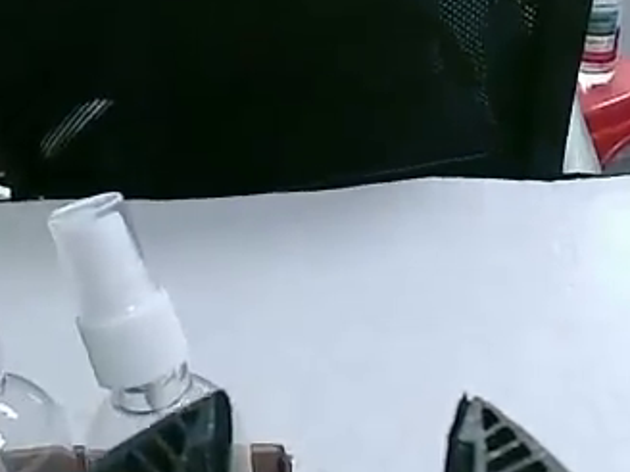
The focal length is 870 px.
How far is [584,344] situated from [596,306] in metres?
0.03

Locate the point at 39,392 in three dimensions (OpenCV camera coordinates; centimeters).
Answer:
(-7.2, 4.1, 22.3)

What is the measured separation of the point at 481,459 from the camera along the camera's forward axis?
4.39 inches

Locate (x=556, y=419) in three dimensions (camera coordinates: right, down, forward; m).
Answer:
(0.089, 0.068, 0.325)

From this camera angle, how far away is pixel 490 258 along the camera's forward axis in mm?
410

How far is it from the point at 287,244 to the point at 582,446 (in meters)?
0.18

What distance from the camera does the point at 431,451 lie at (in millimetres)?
317

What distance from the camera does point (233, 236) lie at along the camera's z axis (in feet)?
1.47

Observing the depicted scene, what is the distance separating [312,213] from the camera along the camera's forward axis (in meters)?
0.46

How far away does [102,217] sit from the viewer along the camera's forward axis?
0.611ft

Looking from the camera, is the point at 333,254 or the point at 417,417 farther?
the point at 333,254

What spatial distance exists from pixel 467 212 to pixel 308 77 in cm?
16.3

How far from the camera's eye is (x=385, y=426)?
0.33m

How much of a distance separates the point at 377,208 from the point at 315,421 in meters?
0.15

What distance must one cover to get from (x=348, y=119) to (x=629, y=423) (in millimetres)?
304

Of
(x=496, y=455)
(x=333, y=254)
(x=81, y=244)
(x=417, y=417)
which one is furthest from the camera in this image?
(x=333, y=254)

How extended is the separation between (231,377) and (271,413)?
29 millimetres

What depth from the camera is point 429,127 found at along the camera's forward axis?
576 mm

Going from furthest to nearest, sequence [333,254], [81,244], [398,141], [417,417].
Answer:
[398,141], [333,254], [417,417], [81,244]

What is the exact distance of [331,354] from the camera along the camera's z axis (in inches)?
14.38

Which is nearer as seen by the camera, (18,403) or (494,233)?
(18,403)

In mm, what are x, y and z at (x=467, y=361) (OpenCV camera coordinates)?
(62, 51, 355)
